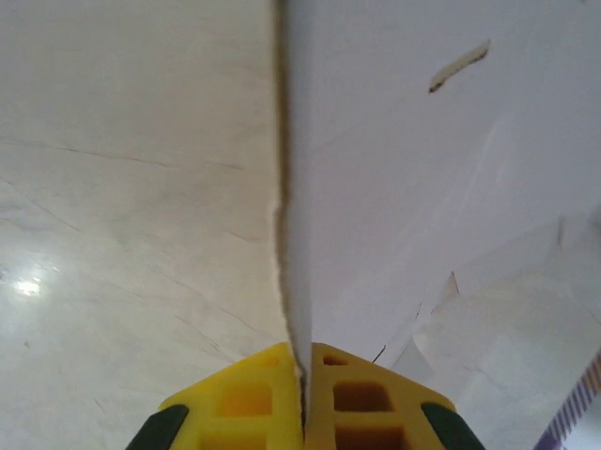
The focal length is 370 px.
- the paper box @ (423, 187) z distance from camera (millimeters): 291
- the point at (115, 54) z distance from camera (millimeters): 205
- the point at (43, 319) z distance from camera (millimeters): 240
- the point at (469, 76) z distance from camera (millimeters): 272
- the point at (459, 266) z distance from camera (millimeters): 330
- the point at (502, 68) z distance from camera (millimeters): 278
